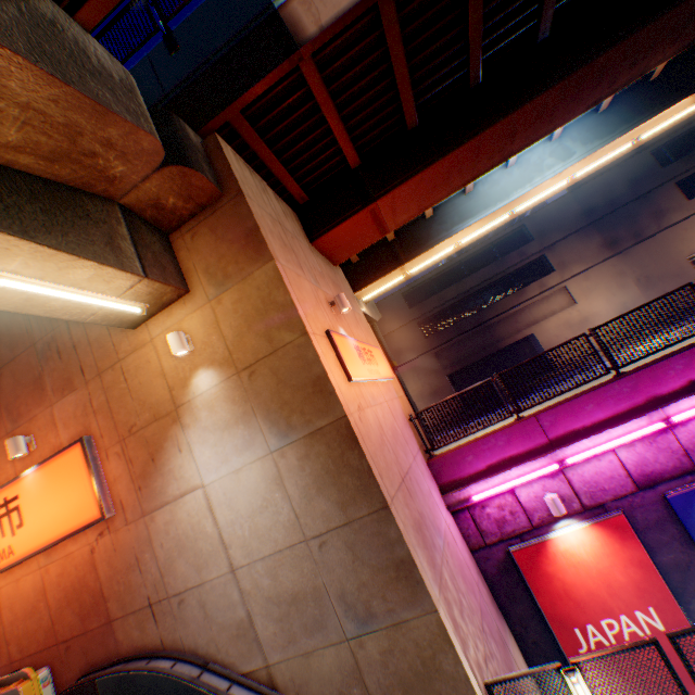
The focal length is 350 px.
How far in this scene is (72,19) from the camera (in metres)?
4.68

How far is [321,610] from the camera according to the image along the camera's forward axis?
213 inches

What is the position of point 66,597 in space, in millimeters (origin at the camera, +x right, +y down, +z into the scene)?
(-5655, 5042, 7000)

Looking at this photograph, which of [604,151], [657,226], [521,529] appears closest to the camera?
[521,529]

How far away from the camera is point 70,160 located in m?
4.75

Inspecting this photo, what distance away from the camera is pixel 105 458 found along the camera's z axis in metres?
6.98

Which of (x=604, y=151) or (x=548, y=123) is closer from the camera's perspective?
(x=548, y=123)

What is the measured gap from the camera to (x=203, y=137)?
7152mm

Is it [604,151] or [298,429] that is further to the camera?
[604,151]

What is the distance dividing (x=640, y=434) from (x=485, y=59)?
9.72 metres

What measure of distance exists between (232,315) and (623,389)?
345 inches

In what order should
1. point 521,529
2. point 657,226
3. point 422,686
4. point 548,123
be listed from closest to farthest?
point 422,686 < point 521,529 < point 548,123 < point 657,226

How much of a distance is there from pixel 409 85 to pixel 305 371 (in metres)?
7.20

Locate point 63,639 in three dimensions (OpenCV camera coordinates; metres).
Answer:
(-5.67, 5.82, 6.94)

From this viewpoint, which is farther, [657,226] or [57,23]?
[657,226]

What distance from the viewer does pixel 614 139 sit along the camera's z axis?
12.6 metres

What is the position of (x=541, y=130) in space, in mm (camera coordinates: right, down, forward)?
(5469, -6113, 9805)

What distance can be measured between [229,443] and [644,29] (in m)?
12.6

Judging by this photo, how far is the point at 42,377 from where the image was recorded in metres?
7.71

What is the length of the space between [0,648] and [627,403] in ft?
48.5

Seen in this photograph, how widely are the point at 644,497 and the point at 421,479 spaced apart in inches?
194

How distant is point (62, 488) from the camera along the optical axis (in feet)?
23.0

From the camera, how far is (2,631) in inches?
294
